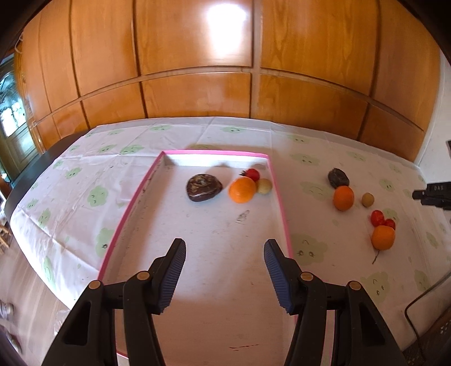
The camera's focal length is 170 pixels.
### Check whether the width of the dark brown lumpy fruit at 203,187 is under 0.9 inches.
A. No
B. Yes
A

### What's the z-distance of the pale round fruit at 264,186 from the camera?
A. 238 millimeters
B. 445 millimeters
A

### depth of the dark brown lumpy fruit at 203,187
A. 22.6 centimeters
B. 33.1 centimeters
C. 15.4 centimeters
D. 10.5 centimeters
A

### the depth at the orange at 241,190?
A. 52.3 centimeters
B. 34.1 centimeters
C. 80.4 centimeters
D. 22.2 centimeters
D

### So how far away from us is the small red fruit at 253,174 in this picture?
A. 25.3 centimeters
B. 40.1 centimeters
A

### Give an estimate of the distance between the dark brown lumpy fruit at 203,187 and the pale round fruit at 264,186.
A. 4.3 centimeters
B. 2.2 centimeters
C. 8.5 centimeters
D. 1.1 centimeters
C

